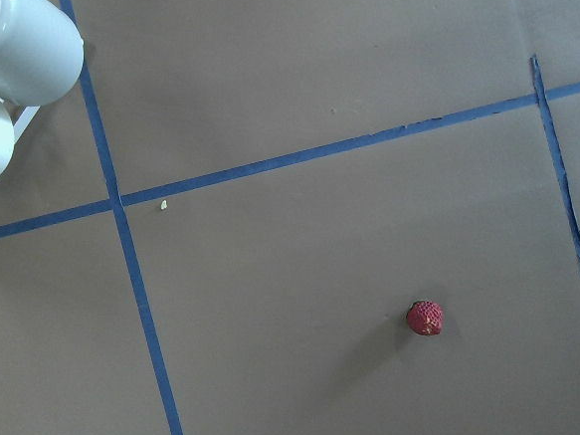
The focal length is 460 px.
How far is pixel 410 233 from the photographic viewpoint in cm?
41.9

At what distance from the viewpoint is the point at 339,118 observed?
0.42 m

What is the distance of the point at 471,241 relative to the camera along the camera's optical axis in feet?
1.39

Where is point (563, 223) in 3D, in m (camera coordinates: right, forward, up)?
(0.256, 0.428, -0.006)

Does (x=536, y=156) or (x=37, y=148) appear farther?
(x=536, y=156)

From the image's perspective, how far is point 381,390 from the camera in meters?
0.41

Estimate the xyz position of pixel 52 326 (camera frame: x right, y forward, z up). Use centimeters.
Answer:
(-20.4, 39.9, -9.3)

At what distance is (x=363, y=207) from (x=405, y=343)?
0.13m

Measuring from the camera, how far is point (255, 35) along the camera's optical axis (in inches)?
16.43

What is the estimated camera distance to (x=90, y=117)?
406 millimetres

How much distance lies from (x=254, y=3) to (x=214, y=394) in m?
0.35

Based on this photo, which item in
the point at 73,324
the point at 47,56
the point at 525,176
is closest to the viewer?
the point at 47,56

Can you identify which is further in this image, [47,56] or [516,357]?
[516,357]

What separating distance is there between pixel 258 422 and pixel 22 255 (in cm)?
25.0

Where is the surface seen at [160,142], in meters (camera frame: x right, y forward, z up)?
(-0.113, 0.409, 0.065)

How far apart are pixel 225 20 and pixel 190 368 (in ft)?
1.01

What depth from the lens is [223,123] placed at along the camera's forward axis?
1.356 feet

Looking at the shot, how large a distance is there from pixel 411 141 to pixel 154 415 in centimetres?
33.3

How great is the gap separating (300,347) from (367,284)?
8.2cm

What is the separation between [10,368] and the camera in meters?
0.40

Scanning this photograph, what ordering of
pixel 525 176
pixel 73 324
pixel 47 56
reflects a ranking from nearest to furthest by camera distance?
pixel 47 56 < pixel 73 324 < pixel 525 176

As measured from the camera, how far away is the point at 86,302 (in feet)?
1.32
